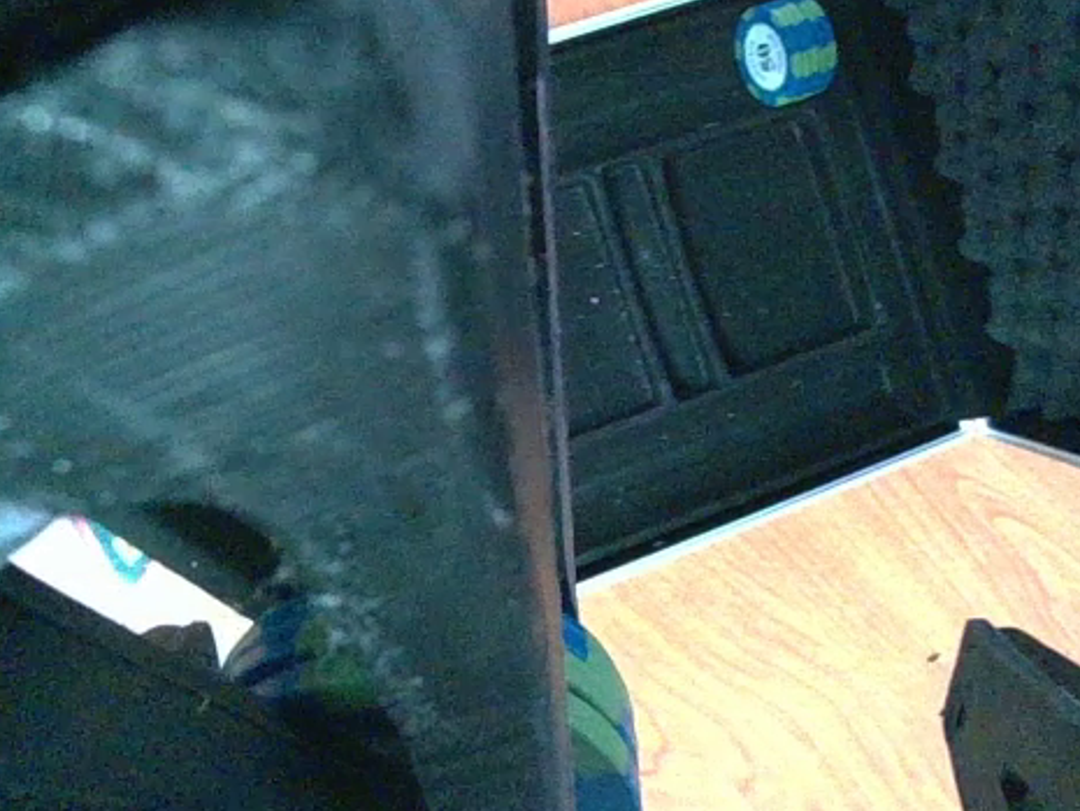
The breadth of the blue disc at <783, 42> is about 4.1 cm.
From the viewpoint of this photo, the blue disc at <783, 42> is 34.9 cm away.
